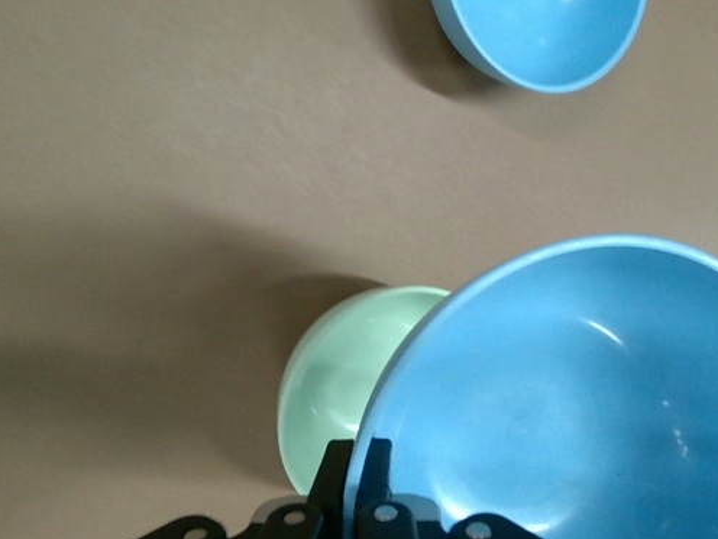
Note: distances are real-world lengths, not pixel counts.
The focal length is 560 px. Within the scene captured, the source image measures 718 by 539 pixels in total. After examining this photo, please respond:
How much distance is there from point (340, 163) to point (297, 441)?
0.152m

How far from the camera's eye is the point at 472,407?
0.544 ft

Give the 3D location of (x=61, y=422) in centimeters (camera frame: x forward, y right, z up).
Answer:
(28.9, -14.8, -7.6)

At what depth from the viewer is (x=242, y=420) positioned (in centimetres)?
32.4

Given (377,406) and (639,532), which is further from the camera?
(639,532)

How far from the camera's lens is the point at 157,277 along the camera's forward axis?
0.293 m

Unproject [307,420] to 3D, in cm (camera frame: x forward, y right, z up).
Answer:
(30.8, -2.7, -8.2)

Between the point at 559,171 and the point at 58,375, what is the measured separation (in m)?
0.322

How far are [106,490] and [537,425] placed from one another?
24.0 centimetres

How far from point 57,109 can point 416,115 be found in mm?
185

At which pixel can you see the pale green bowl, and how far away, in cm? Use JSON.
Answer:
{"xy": [338, 375], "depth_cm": 32.1}

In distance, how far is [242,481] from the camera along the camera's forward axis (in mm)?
331

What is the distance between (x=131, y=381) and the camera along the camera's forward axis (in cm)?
29.8

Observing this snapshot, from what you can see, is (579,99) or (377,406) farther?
(579,99)

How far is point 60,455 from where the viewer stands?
0.958 ft

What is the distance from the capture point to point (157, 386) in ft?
0.995

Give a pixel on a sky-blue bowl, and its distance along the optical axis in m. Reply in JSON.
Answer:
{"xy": [604, 413], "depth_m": 0.169}

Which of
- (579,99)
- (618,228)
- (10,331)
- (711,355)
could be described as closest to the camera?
(711,355)

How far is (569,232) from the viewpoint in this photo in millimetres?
388
